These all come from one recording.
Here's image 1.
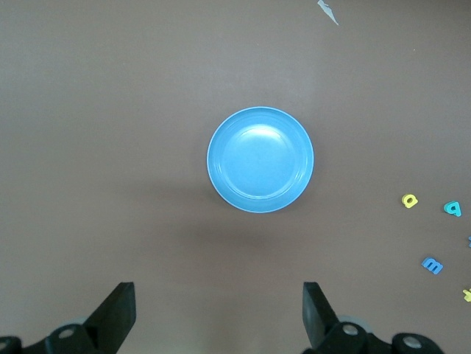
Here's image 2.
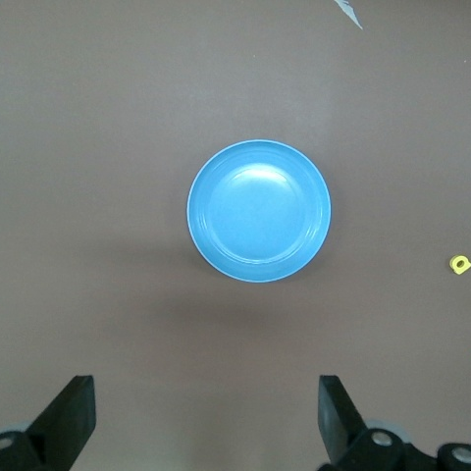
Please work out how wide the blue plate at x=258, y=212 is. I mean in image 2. 198 mm
